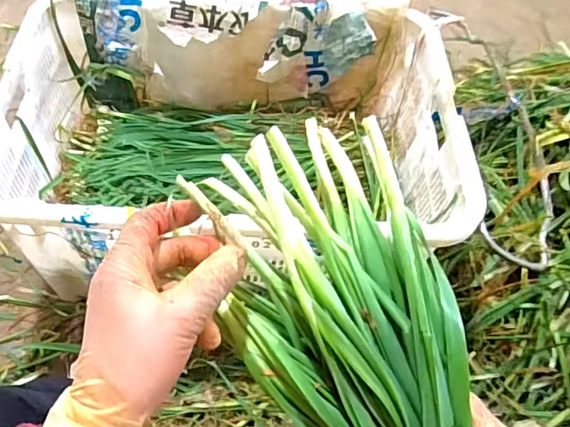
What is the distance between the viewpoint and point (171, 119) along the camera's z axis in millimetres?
1007

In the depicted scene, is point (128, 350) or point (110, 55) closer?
point (128, 350)

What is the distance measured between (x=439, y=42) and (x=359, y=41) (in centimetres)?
12.5

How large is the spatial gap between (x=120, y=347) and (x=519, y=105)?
0.77 meters

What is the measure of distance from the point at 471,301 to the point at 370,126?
62.2 cm

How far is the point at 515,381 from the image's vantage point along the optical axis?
807mm

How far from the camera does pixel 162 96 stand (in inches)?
39.74

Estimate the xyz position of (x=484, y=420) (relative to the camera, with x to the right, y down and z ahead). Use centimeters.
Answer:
(12.2, 13.0, 32.0)

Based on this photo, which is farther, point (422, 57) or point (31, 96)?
point (422, 57)

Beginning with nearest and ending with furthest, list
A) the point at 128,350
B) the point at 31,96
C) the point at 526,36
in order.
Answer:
1. the point at 128,350
2. the point at 31,96
3. the point at 526,36

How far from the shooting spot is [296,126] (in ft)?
3.21

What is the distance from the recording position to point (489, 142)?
3.082ft

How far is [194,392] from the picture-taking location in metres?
0.80

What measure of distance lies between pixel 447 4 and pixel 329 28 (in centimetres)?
105.0

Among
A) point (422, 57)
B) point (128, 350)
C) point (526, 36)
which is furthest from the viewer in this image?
point (526, 36)

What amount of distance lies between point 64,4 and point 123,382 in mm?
827

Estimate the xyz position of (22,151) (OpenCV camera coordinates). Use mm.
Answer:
(-428, -102, 750)

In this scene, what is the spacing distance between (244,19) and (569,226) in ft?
2.04

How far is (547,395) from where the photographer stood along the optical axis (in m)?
0.80

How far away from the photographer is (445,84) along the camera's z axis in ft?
2.64

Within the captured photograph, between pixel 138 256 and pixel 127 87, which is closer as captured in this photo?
pixel 138 256

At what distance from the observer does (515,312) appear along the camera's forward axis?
0.84 metres

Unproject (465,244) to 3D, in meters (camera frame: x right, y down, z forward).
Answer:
(0.291, 0.054, 0.862)
